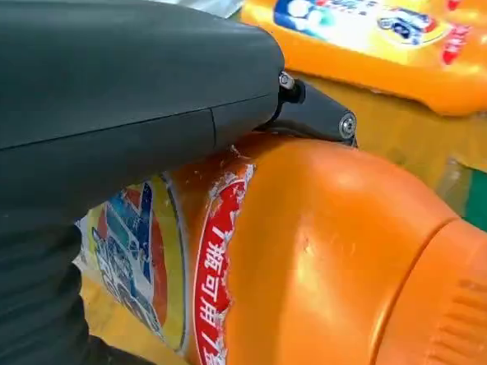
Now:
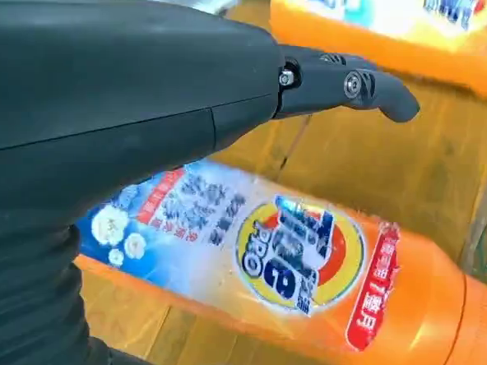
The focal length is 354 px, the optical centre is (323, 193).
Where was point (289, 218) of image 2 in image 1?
moved
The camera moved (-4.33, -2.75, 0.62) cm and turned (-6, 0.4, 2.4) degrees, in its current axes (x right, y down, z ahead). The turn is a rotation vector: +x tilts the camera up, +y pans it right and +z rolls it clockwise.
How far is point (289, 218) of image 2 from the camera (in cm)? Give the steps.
In image 1: it moved, so can't triangulate
Estimated depth ~ 18.0 cm
